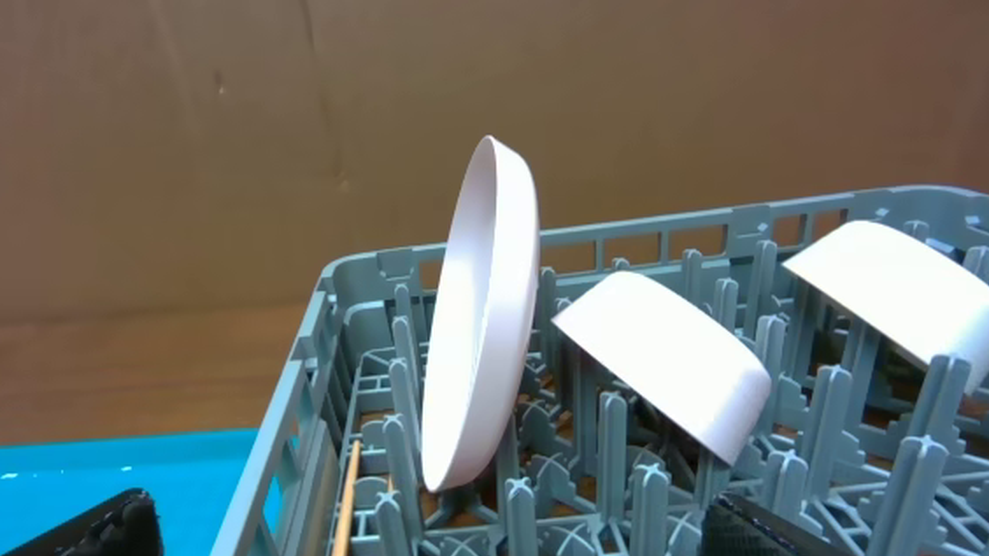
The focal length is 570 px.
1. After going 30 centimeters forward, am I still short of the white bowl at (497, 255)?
No.
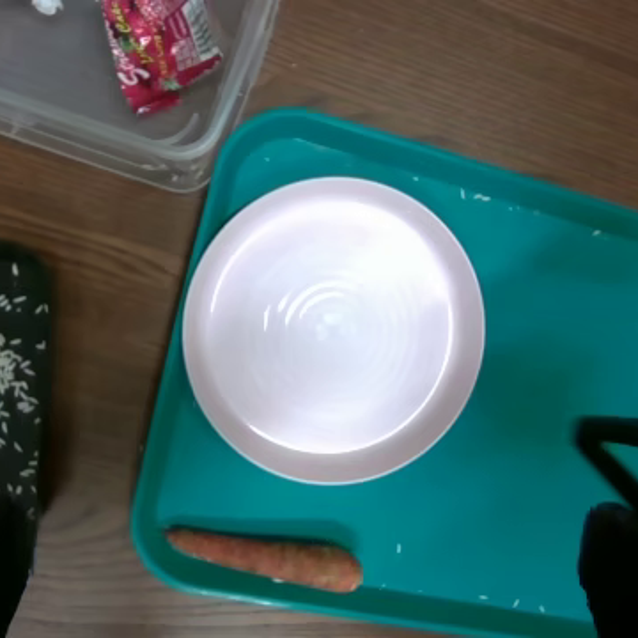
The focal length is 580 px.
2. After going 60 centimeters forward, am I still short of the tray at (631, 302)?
No.
